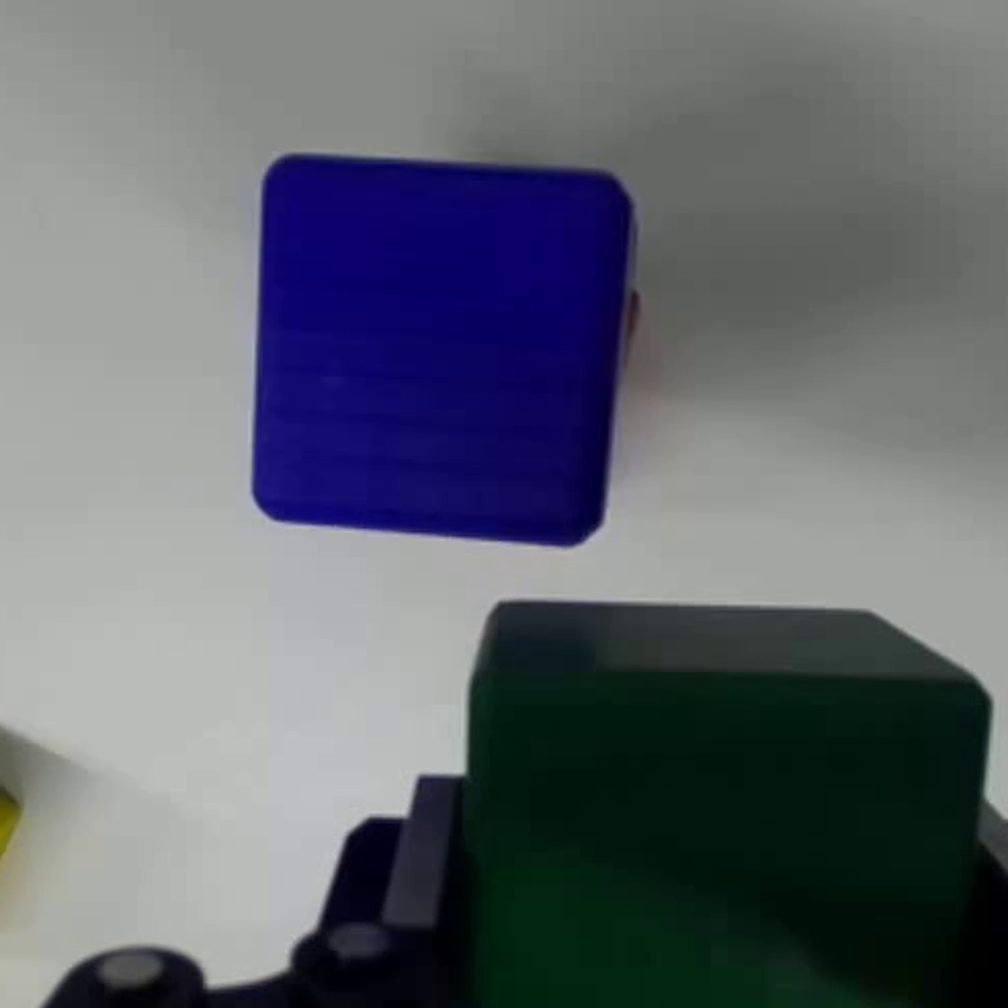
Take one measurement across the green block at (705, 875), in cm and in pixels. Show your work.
Physical span ≈ 5.0 cm
Edge pixels: (471, 862), (968, 891)
Apparent span = √((968 - 471)² + (891 - 862)²) = 498 px
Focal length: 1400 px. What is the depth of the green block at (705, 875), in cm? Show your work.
Distance = focal length · physical span / apparent span = 1400 · 5.0 / 498 = 14.1 cm
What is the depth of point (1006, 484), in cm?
32.3
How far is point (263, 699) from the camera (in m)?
0.36
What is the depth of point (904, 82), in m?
0.31
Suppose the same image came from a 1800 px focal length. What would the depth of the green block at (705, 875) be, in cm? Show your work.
Distance = focal length · physical span / apparent span = 1800 · 5.0 / 498 = 18.1 cm
